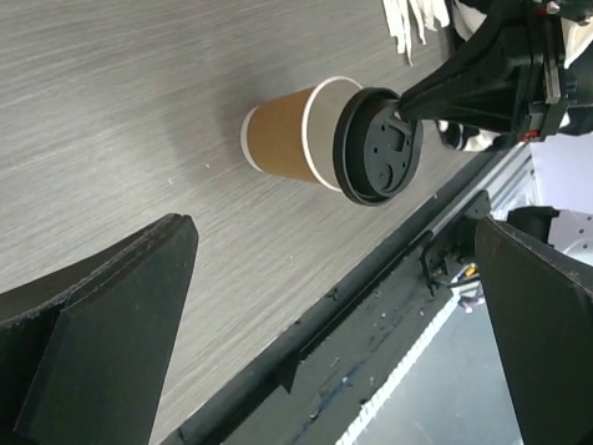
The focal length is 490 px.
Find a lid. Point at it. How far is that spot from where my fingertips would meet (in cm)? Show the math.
Where the fingertips would meet: at (334, 221), depth ≈ 14.9 cm
Lid: at (375, 145), depth ≈ 33.9 cm
Ahead = object depth - fingertip depth = 33.9 - 14.9 = 19.0 cm
Right of the fingertips ≈ 2.4 cm
Down from the fingertips ≈ -2.9 cm
Distance = sqrt(ahead^2 + right^2 + down^2) = sqrt(19.0^2 + 2.4^2 + (-2.9)^2) = 19.4 cm
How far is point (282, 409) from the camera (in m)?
0.447
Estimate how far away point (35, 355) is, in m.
0.071
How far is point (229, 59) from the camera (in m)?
0.409
